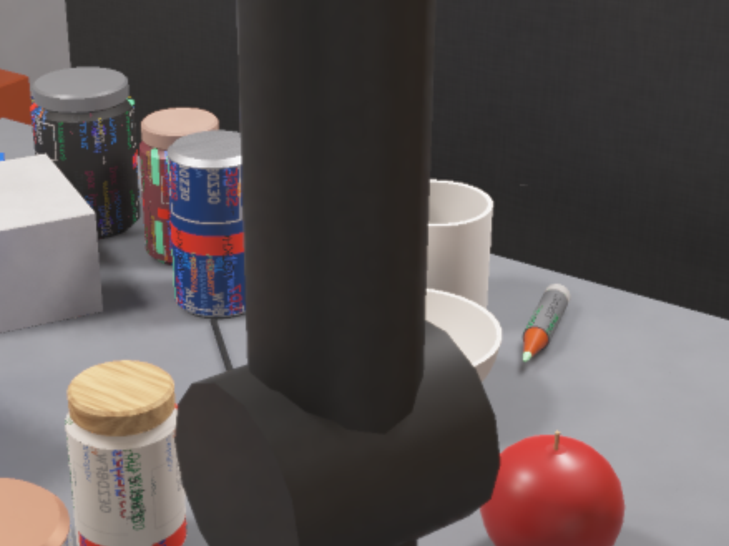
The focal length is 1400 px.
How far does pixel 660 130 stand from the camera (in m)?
1.101

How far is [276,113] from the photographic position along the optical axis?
0.493m

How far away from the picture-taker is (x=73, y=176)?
3.547ft

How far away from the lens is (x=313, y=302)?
52.0cm

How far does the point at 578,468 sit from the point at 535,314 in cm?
26.4

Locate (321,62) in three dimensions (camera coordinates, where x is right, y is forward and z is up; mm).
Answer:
(-15, 479, 72)

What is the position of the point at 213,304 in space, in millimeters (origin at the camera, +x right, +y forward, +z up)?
(-107, 984, -22)

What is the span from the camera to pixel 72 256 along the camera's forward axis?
97.1 cm

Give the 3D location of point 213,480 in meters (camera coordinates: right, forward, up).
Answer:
(-0.062, 0.575, -0.086)

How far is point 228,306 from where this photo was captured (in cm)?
98.6

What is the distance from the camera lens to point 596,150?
1138mm

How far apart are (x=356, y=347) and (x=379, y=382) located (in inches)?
0.77

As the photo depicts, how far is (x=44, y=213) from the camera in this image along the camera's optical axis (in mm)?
964

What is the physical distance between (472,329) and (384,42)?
45.3cm

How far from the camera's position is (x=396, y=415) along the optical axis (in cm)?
55.3
